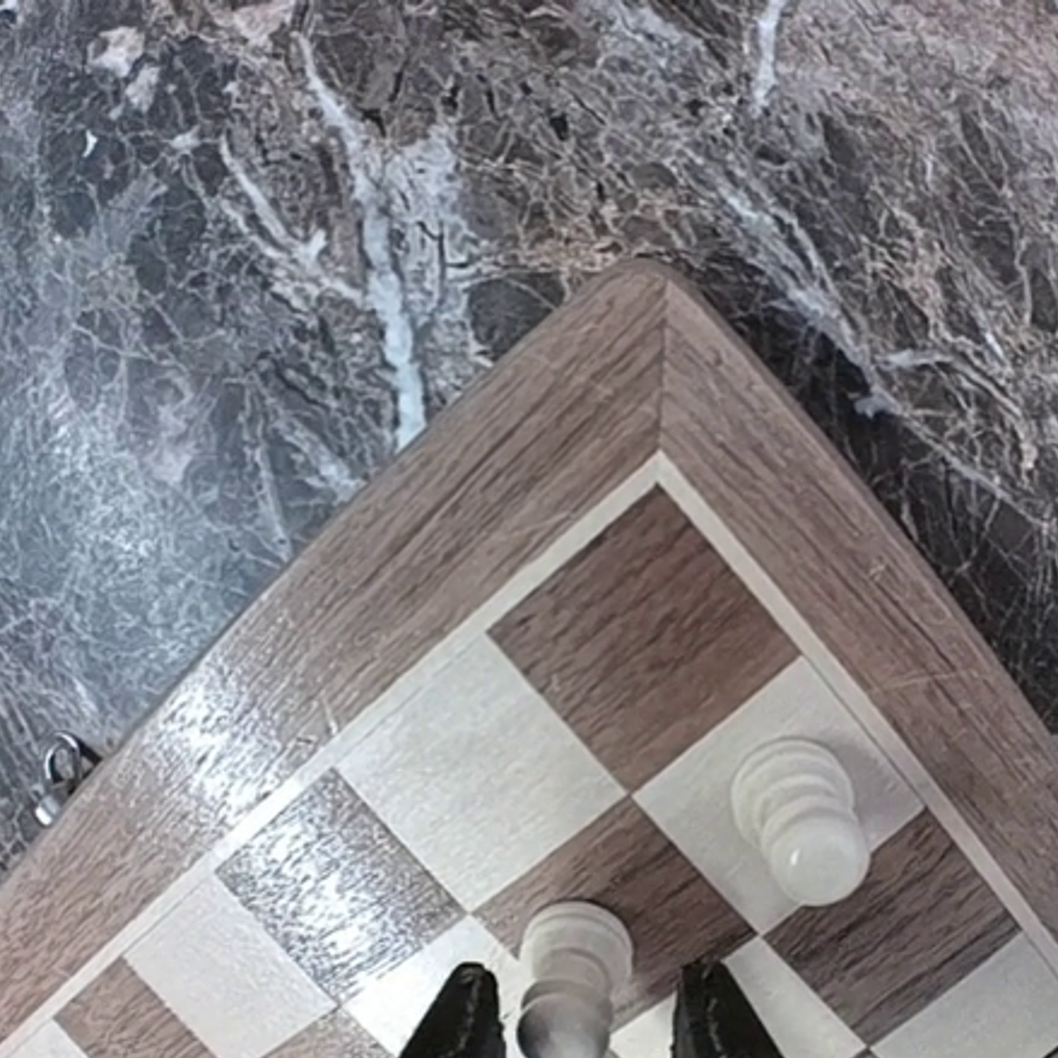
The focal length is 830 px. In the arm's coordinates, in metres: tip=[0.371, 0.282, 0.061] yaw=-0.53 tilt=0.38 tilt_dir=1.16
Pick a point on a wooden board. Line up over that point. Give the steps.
Wooden board: pixel (620, 548)
Where the gripper would land: (588, 1000)
Offset right in the picture ≈ 0.003 m
Offset up in the picture ≈ 0.055 m
Picture right, in the arm's axes = (cos(yaw), sin(yaw)) = (cos(-0.53), sin(-0.53)) = (0.863, -0.506)
Picture up, in the arm's axes = (-sin(yaw), cos(yaw)) = (0.506, 0.863)
Move = offset right × picture right + offset up × picture up = 0.003 × (0.863, -0.506) + 0.055 × (0.506, 0.863) = (0.030, 0.046) m
New position = tip + move = (0.371, 0.282) + (0.030, 0.046) = (0.401, 0.328) m
Distance to move = √(0.030² + 0.046²) = 0.055 m
Lined up before moving (within 0.02 m)? 0.055 ≥ 0.02, so no
